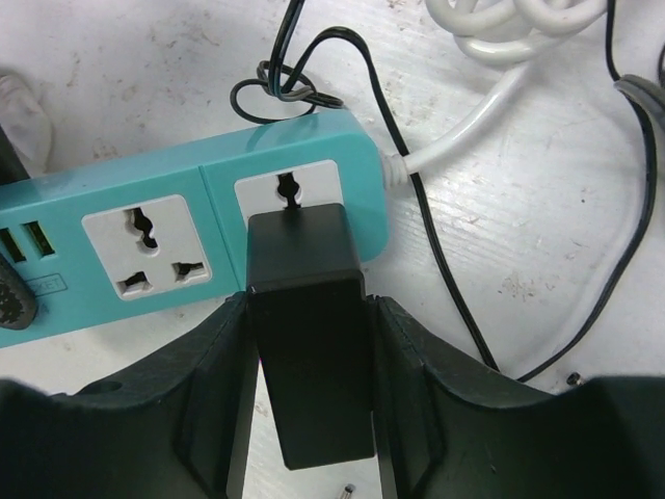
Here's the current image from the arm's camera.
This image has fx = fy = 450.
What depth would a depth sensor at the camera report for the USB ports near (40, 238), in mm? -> 143 millimetres
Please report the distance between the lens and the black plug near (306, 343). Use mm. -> 122 millimetres
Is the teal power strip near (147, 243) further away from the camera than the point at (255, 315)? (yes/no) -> yes
